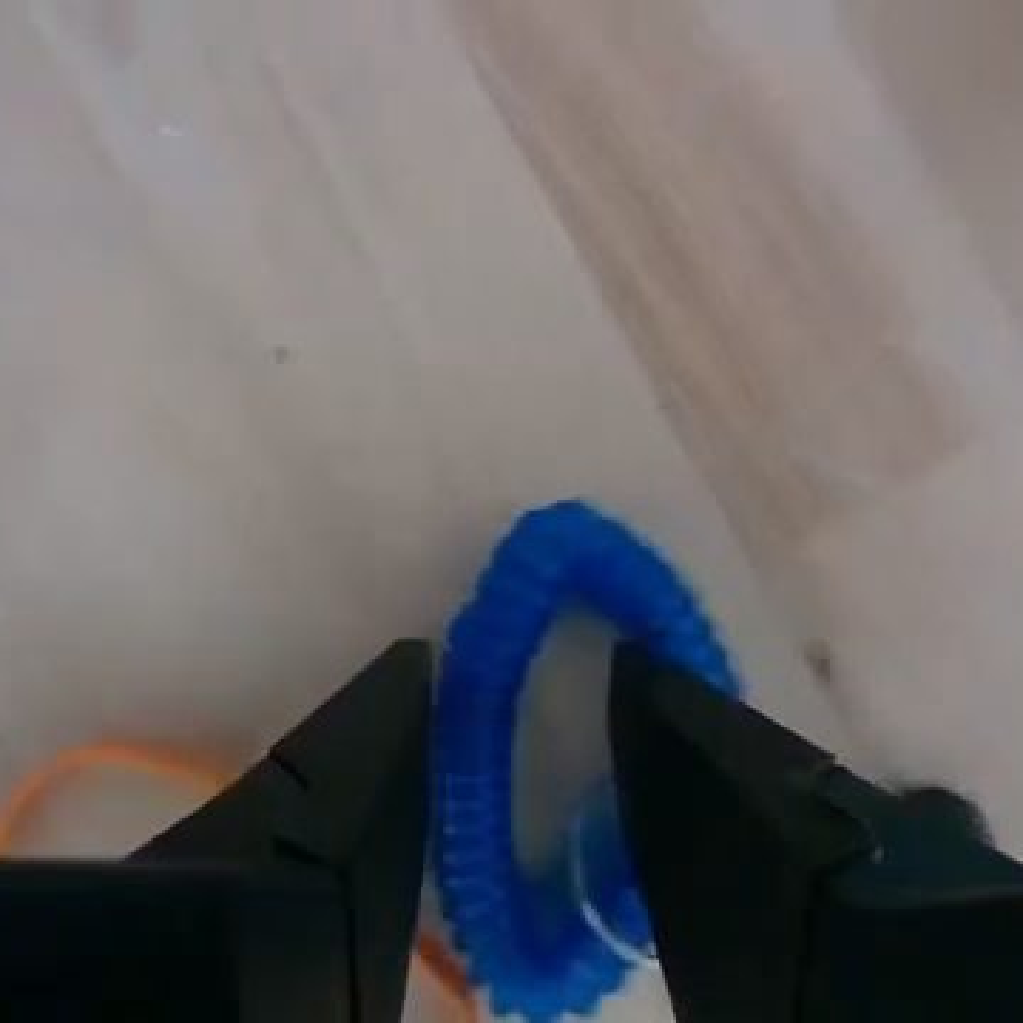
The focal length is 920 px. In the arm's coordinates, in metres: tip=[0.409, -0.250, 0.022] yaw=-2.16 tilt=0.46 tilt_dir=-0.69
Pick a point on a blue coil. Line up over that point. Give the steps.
Blue coil: pixel (544, 961)
Spot straight below the gripper: (513, 680)
Error right in the image ≈ 0.004 m
Error up in the image ≈ -0.035 m
Image right, in the arm's axes = (cos(yaw), sin(yaw)) = (cos(-2.16), sin(-2.16)) = (-0.556, -0.831)
Image up, in the arm's axes = (-sin(yaw), cos(yaw)) = (0.831, -0.556)
Move = error right × image right + error up × image up = 0.004 × (-0.556, -0.831) + (-0.035) × (0.831, -0.556) = (-0.031, 0.016) m
Goal = tip + move = (0.409, -0.250) + (-0.031, 0.016) = (0.378, -0.234) m
Length of the move = √((-0.031)² + 0.016²) = 0.035 m
Lined up before moving (within 0.02 m)? 0.035 ≥ 0.02, so no
